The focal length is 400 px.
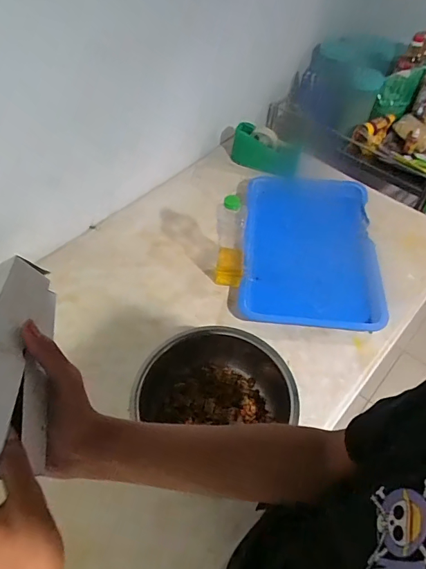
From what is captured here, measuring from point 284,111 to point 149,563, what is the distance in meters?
1.344

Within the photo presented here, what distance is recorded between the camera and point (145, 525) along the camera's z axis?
0.616 m

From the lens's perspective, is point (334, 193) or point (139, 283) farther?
point (334, 193)

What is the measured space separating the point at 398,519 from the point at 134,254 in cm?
86.8

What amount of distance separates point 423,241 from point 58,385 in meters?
1.009

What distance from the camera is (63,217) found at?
3.351 ft

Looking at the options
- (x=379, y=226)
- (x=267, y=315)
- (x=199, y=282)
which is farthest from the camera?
(x=379, y=226)

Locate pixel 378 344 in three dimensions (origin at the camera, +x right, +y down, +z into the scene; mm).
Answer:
(349, 126, 846)

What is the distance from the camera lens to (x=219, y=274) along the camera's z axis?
36.66 inches

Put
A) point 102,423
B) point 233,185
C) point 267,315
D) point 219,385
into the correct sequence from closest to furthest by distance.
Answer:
point 102,423 → point 219,385 → point 267,315 → point 233,185

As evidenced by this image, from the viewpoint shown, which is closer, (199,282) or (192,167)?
(199,282)

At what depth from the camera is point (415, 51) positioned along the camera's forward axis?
4.058 feet

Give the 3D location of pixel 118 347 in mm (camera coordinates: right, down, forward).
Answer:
(-203, 136, 863)

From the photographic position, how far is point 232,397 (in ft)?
2.534

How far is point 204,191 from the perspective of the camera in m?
1.171

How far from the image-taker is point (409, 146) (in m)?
1.237

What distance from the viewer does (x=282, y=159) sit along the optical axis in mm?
1174

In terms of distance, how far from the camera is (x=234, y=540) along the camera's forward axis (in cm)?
63.2

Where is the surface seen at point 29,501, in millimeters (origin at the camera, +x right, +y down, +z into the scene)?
(-127, 150, 278)

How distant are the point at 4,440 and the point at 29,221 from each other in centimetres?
80.8

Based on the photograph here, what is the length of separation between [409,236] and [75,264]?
867 millimetres

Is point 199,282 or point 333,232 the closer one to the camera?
point 199,282

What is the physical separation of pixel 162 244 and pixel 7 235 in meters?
0.375
